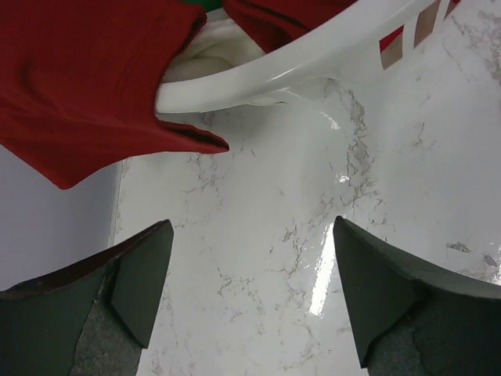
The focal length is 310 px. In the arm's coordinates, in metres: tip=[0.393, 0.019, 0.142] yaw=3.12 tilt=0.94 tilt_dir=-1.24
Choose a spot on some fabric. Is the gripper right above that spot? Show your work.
Fabric: pixel (221, 47)
Where the gripper would land: (317, 207)
Error right in the picture ≈ -0.014 m
Error up in the picture ≈ 0.089 m
Picture right, in the arm's axes = (cos(yaw), sin(yaw)) = (cos(3.12), sin(3.12)) = (-1.000, 0.022)
Picture up, in the arm's axes = (-sin(yaw), cos(yaw)) = (-0.022, -1.000)
Move = error right × picture right + error up × picture up = -0.014 × (-1.000, 0.022) + 0.089 × (-0.022, -1.000) = (0.012, -0.089) m
Goal = tip + move = (0.393, 0.019) + (0.012, -0.089) = (0.405, -0.070) m
Length of the move = √(0.012² + (-0.089)²) = 0.090 m
Lined up (within 0.02 m)? 0.090 ≥ 0.02, so no
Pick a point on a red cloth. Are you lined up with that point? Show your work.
Red cloth: pixel (65, 94)
Where the gripper would land: (317, 207)
Error right in the picture ≈ -0.097 m
Error up in the picture ≈ 0.070 m
Picture right, in the arm's axes = (cos(yaw), sin(yaw)) = (cos(3.12), sin(3.12)) = (-1.000, 0.022)
Picture up, in the arm's axes = (-sin(yaw), cos(yaw)) = (-0.022, -1.000)
Move = error right × picture right + error up × picture up = -0.097 × (-1.000, 0.022) + 0.070 × (-0.022, -1.000) = (0.095, -0.072) m
Goal = tip + move = (0.393, 0.019) + (0.095, -0.072) = (0.488, -0.053) m
Length of the move = √(0.095² + (-0.072)²) = 0.119 m
Lined up (within 0.02 m)? 0.119 ≥ 0.02, so no
